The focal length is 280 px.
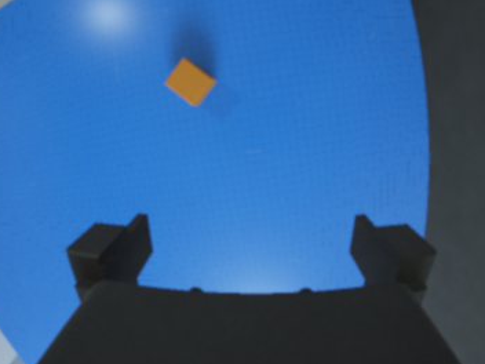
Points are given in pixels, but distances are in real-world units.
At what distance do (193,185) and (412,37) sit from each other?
31.9 centimetres

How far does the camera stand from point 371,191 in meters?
0.312

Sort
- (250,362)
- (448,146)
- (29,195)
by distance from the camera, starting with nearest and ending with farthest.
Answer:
1. (250,362)
2. (29,195)
3. (448,146)

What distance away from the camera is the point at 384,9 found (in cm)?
24.6

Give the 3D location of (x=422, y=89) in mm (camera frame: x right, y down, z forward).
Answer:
(219, -107, 271)

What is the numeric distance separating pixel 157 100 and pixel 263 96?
119mm

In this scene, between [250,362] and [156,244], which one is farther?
[156,244]

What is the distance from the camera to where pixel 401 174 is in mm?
304

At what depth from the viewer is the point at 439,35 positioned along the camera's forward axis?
446mm

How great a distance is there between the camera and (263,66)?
0.276m

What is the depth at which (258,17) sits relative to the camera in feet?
0.850

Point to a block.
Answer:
[191,81]

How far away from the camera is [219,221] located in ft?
1.085

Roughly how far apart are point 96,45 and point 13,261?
1.404 ft

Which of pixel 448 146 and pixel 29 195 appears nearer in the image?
pixel 29 195

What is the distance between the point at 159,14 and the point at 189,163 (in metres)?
0.176

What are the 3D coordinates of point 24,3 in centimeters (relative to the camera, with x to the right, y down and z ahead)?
(-32.5, -24.9, 25.2)

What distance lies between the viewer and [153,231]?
1.115ft
